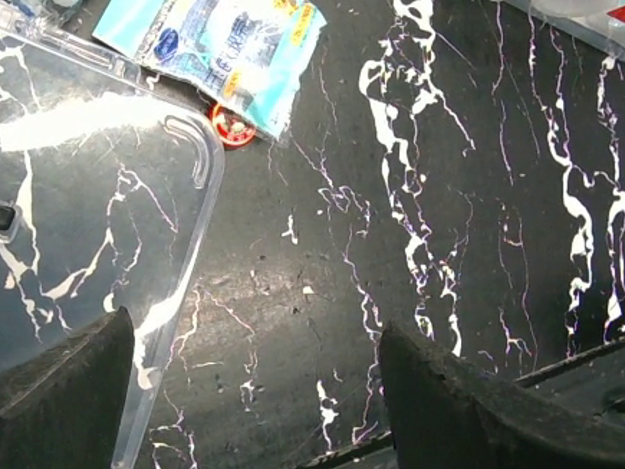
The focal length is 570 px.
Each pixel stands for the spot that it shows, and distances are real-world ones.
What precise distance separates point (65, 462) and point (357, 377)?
0.245 metres

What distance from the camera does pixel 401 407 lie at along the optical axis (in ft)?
0.413

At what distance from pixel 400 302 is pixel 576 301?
15.0 cm

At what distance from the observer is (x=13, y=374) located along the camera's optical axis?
9.5cm

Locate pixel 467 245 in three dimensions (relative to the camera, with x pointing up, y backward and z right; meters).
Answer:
(-0.007, -0.361, 0.096)

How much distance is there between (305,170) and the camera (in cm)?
30.6

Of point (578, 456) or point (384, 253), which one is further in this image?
point (384, 253)

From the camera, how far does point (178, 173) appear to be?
0.896 ft

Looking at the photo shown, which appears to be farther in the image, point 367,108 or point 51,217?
point 367,108

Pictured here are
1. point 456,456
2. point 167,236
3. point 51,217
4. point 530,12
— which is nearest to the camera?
point 456,456

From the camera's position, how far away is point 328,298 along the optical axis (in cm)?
31.6

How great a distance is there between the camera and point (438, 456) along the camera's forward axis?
0.101m

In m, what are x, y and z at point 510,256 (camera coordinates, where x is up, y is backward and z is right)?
(-0.015, -0.378, 0.128)

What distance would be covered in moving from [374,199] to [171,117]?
12.3 centimetres

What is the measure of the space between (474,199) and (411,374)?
0.856 ft

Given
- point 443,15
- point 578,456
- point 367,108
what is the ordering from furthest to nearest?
1. point 443,15
2. point 367,108
3. point 578,456

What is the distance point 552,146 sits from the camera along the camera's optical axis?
1.282 ft

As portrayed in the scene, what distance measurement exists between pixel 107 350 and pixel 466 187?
0.916 ft

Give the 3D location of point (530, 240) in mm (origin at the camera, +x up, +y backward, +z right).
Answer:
(-5, -386, 143)

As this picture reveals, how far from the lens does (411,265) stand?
341 mm

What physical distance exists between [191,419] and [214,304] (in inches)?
2.37

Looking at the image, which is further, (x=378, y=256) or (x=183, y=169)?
(x=378, y=256)

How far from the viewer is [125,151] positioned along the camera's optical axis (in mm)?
261
